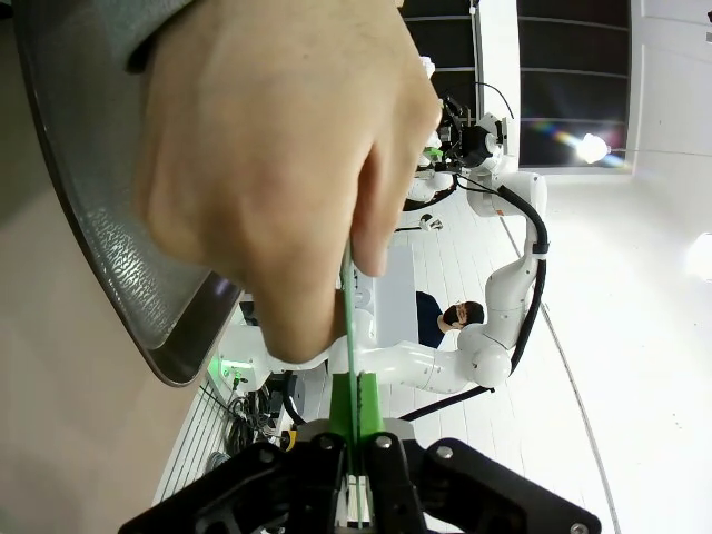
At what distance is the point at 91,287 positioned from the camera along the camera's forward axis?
0.394 m

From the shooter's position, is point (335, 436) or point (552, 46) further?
point (552, 46)

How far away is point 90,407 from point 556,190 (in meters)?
5.969

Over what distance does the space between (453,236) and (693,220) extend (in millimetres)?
3383

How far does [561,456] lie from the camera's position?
8.082ft

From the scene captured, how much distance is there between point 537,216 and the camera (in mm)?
760

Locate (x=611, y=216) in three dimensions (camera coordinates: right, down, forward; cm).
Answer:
(337.6, -74.3, 454.2)

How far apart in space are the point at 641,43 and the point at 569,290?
4.057 meters

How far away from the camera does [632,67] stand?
4474 mm

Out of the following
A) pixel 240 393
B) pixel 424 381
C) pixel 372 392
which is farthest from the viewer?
pixel 240 393

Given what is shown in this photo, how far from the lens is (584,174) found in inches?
217.23

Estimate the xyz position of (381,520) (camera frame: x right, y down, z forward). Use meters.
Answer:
(0.006, 0.055, 0.078)

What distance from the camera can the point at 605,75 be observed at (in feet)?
15.265

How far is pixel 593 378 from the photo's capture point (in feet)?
9.500

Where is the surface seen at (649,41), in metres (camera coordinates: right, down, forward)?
(4.166, -3.282, 3.896)

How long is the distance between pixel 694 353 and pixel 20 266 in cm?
430.1

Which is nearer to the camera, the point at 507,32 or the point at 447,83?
the point at 507,32

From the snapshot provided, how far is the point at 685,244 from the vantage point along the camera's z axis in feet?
12.412

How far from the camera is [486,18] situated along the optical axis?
177.68 inches

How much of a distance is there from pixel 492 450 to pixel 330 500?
304.4 cm

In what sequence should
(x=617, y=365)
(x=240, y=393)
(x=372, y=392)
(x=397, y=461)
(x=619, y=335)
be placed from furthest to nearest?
(x=619, y=335) > (x=617, y=365) > (x=240, y=393) > (x=372, y=392) > (x=397, y=461)

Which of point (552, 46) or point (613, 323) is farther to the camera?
point (552, 46)

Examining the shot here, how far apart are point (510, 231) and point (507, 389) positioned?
2223 millimetres
